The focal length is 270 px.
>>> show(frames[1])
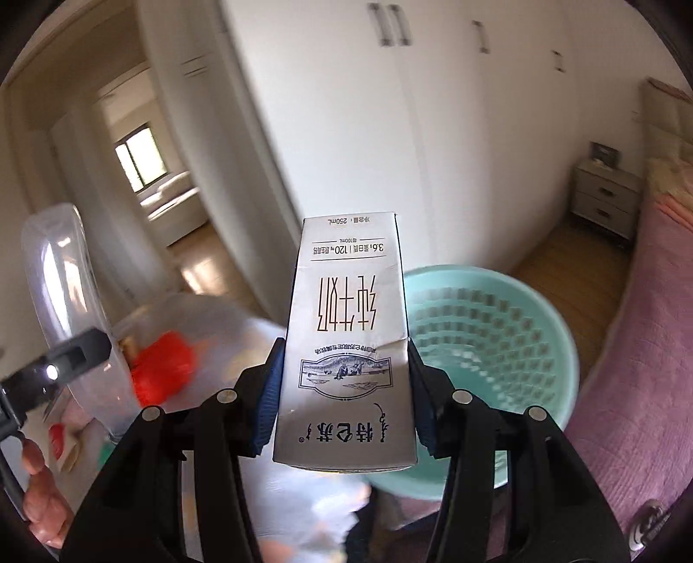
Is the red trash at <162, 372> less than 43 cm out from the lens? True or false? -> true
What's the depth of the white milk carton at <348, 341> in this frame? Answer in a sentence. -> Measured from the camera, the white milk carton at <348, 341> is 10.5 cm away.
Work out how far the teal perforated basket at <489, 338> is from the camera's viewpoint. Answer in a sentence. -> Seen from the camera, the teal perforated basket at <489, 338> lies at a depth of 32.0 cm.
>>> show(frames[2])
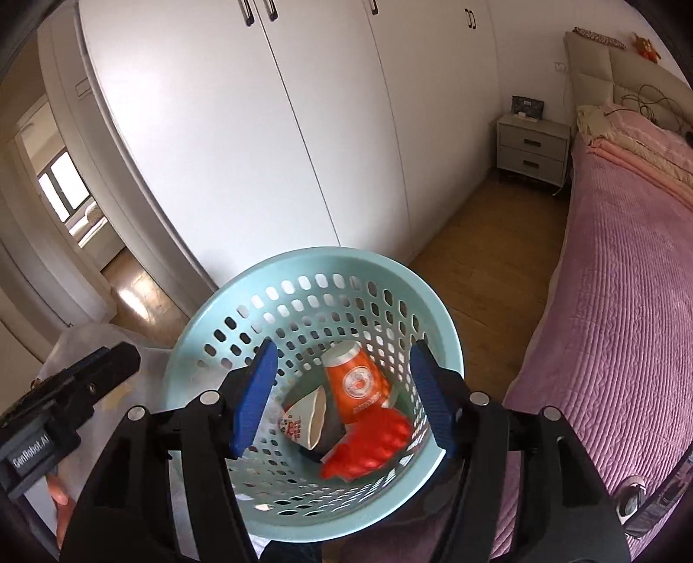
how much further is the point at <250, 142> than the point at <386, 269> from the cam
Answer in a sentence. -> The point at <250, 142> sits deeper in the scene than the point at <386, 269>, by 23.7 cm.
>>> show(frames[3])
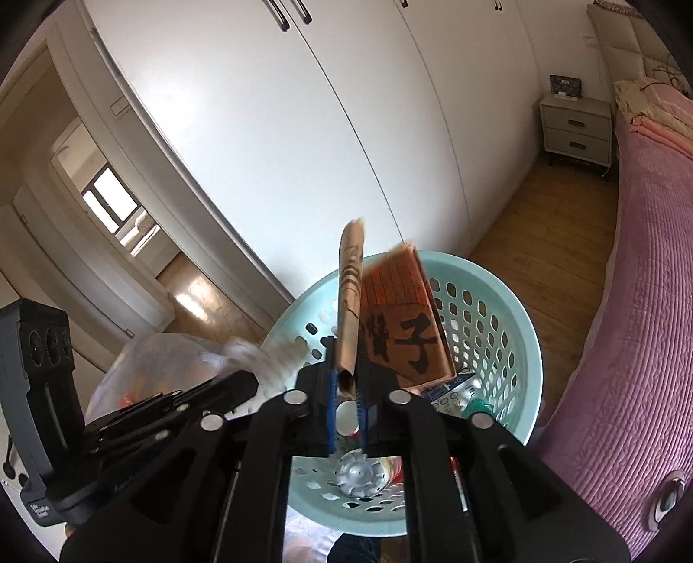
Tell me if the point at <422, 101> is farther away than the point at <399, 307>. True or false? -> true
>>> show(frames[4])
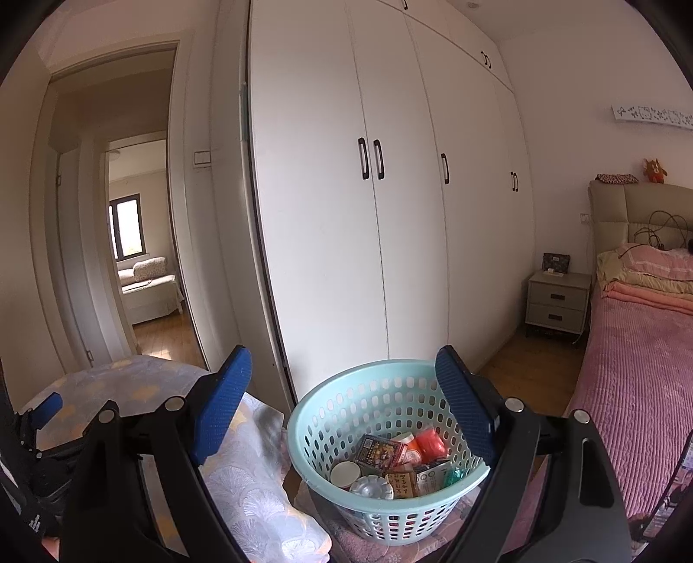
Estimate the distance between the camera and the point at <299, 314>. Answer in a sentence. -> Looking through the camera, the point at <299, 314> is about 62.7 cm away.
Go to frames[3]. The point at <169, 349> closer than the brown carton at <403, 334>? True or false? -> false
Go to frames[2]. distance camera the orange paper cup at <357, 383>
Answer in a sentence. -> The orange paper cup at <357, 383> sits 30.4 cm from the camera.
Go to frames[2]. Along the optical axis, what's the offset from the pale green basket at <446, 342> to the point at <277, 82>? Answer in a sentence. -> The point at <277, 82> is more remote from the camera than the pale green basket at <446, 342> by 27.7 cm.
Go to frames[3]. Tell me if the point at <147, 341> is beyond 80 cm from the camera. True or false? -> false
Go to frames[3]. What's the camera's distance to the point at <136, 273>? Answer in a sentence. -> Measured from the camera, the point at <136, 273> is 188.3 cm away.
